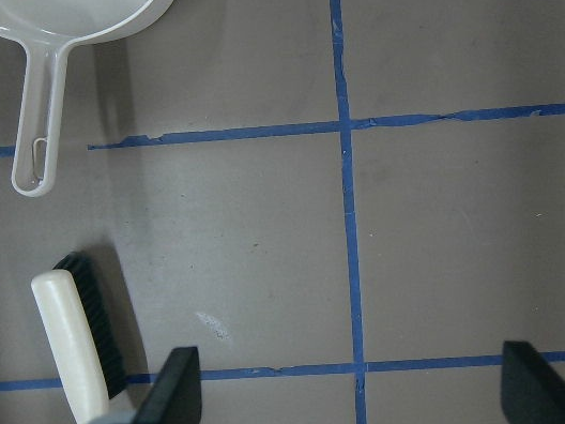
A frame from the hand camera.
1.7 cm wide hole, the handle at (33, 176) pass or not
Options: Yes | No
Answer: No
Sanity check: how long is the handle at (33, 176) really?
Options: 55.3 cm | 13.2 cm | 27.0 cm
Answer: 13.2 cm
